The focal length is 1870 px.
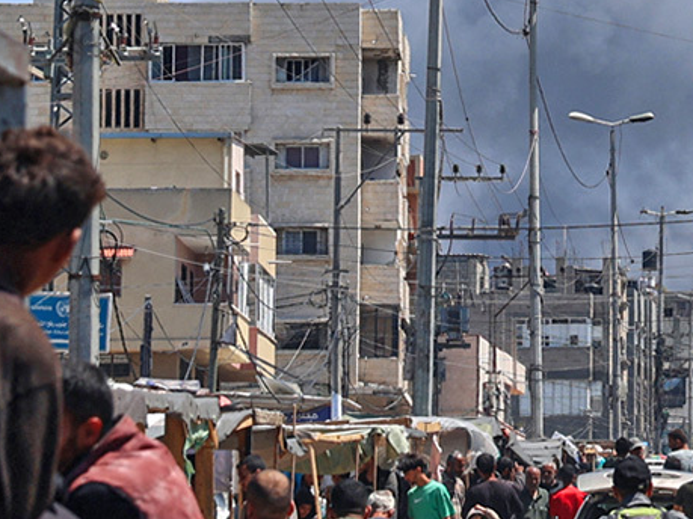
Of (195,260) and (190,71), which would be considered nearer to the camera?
(195,260)

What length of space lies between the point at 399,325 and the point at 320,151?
7.14 metres

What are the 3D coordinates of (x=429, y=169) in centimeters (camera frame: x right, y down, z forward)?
(131, -142, 2953)

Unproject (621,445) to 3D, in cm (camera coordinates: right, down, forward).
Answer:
(278, 189, 1907)

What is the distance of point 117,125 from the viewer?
70418mm

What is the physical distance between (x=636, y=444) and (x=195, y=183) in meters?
41.4

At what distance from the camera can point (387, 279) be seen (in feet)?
238

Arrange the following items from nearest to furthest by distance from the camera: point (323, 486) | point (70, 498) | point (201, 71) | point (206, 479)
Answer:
1. point (70, 498)
2. point (206, 479)
3. point (323, 486)
4. point (201, 71)

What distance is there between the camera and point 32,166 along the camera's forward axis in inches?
126

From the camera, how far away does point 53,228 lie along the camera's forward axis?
3271 mm

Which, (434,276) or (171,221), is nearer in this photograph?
(434,276)

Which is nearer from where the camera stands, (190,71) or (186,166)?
(186,166)

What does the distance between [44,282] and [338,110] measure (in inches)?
2636

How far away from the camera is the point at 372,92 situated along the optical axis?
71.7 metres

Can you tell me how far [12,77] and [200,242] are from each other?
4838 centimetres

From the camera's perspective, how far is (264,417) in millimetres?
21889

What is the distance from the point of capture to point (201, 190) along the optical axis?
52.5 metres

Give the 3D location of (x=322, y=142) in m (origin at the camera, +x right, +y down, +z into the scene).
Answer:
(-0.91, -4.37, 69.88)

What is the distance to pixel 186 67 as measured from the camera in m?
70.8

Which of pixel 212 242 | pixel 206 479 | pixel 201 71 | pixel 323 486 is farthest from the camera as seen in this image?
pixel 201 71

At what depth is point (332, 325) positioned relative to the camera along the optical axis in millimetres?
45238

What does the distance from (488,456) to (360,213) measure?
50784mm

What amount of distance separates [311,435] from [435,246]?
24.2 feet
